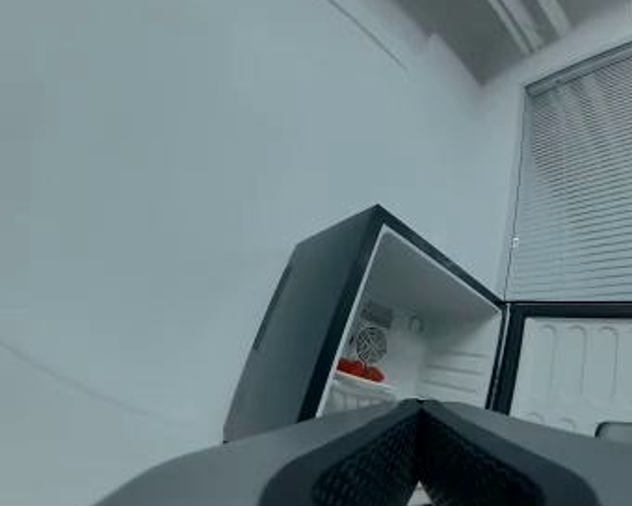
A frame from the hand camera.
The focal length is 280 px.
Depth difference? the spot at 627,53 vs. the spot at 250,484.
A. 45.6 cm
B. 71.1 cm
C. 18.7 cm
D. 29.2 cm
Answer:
A
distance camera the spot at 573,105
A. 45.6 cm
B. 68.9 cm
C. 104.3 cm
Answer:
B
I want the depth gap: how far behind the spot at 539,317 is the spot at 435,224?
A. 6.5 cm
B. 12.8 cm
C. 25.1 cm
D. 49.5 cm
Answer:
D
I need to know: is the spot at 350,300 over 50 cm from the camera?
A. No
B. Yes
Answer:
A
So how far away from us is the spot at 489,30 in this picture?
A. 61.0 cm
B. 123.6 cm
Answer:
B
